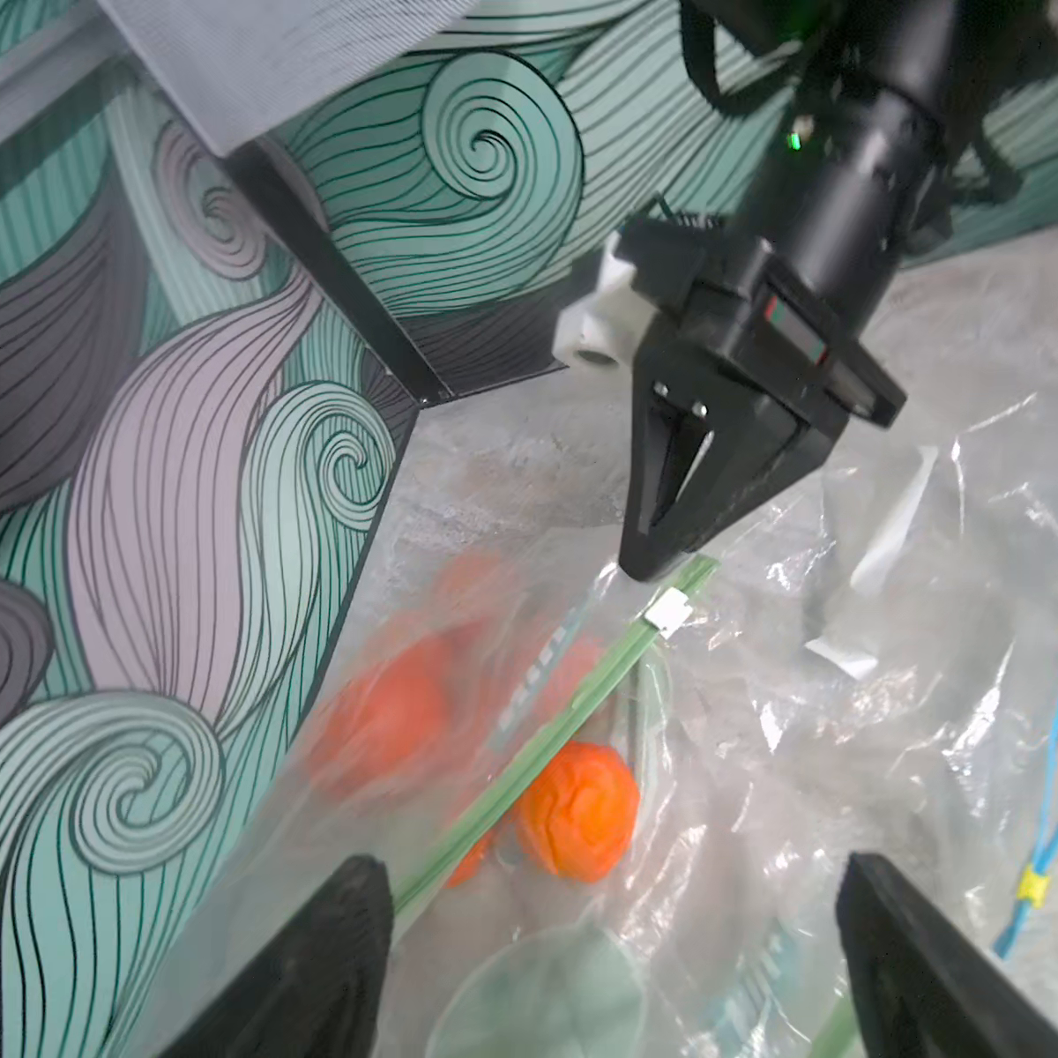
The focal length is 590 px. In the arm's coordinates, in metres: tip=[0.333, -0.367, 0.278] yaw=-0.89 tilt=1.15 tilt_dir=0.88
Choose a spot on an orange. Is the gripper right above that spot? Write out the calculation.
Orange: at (576, 811)
Going straight down, the gripper lands at: (841, 961)
Offset right in the image ≈ -0.124 m
Offset up in the image ≈ 0.067 m
Image right, in the arm's axes = (cos(yaw), sin(yaw)) = (cos(-0.89), sin(-0.89)) = (0.629, -0.777)
Image up, in the arm's axes = (-sin(yaw), cos(yaw)) = (0.777, 0.629)
Move = offset right × image right + offset up × image up = -0.124 × (0.629, -0.777) + 0.067 × (0.777, 0.629) = (-0.026, 0.138) m
Goal = tip + move = (0.333, -0.367) + (-0.026, 0.138) = (0.307, -0.229) m
Distance to move = √((-0.026)² + 0.138²) = 0.140 m
Lined up (within 0.02 m)? 0.140 ≥ 0.02, so no
